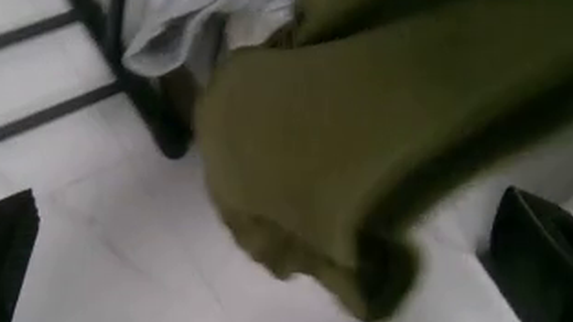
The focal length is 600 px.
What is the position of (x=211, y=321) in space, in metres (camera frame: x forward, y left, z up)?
(0.808, 0.105, -0.226)

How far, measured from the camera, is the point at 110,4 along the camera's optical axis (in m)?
0.83

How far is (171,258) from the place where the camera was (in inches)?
32.71

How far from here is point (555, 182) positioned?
109.2 centimetres

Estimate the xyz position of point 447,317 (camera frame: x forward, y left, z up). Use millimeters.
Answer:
(929, -249, -246)

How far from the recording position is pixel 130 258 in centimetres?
81.1

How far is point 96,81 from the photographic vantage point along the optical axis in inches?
35.85

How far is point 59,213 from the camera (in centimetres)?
80.4

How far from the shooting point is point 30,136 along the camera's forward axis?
0.84m

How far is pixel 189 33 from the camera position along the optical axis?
1.731ft

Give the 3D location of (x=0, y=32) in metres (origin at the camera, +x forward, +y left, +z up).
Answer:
(0.893, 0.442, 0.201)

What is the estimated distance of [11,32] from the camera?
892 mm
